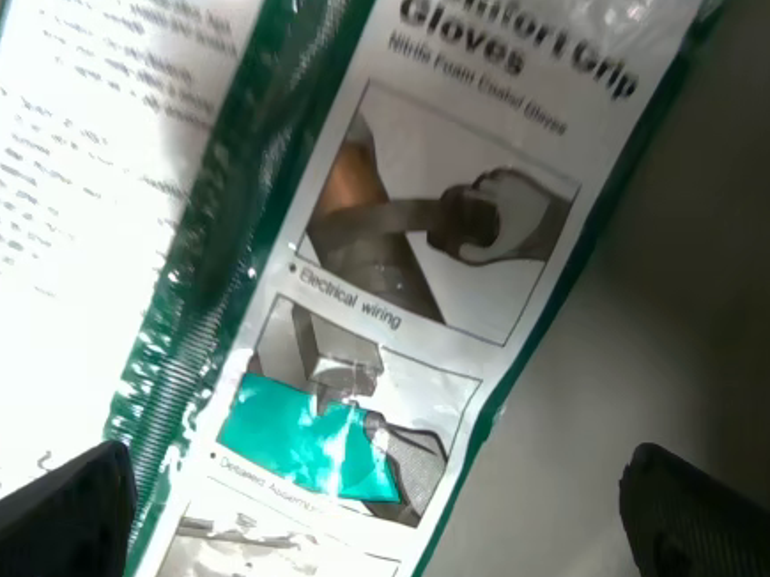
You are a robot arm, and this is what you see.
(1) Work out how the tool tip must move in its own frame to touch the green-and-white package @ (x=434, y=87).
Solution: Right 1.3 cm; up 5.4 cm; forward 5.1 cm
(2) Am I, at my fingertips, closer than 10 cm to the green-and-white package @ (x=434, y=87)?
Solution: Yes
